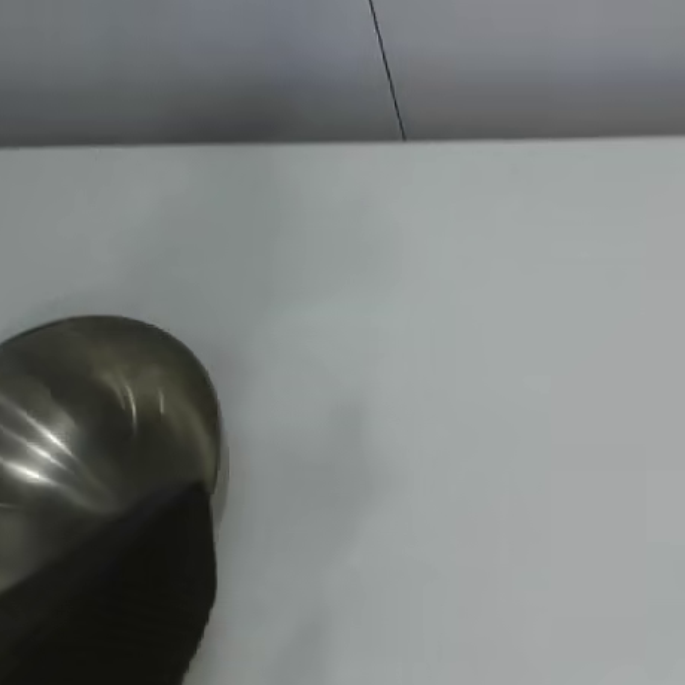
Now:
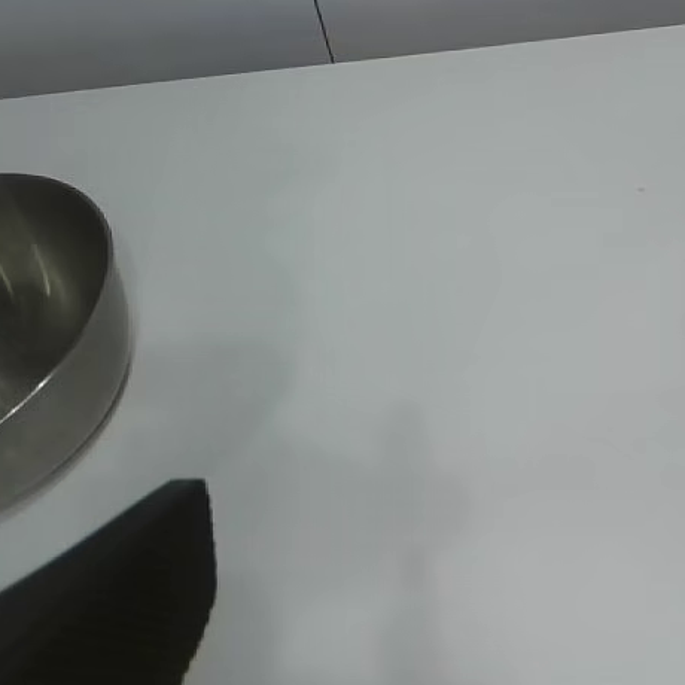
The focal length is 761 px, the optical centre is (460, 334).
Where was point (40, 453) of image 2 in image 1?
hidden
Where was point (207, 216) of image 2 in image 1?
[280, 333]
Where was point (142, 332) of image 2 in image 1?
[226, 464]
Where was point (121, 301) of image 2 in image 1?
[213, 459]
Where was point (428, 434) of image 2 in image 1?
[465, 606]
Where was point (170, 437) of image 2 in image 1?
[252, 581]
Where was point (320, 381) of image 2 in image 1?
[377, 538]
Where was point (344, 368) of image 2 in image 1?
[398, 525]
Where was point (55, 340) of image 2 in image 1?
[152, 461]
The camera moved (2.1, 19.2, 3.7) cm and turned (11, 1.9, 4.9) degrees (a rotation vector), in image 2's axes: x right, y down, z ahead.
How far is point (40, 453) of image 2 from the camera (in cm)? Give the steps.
Match in image 1: hidden, so can't triangulate
Depth by eye ≈ 35.2 cm
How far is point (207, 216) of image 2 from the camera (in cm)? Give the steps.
Match in image 1: (280, 333)
Lens distortion: small
Corrected for the turn = (280, 333) rotated by (-11, -1.9, -4.9) degrees = (256, 498)
Disparity in y = 498 - 216 = 282 px
Pixels from centre = 498 - 334 = 164 px
Depth = (focal length × move down - pixels from centre × move ahead) / disparity = (761 × 19.2 - 164 × 3.7) / 282 = (14611.2 - 606.8) / 282 = 14004.4 / 282 = 49.7 cm
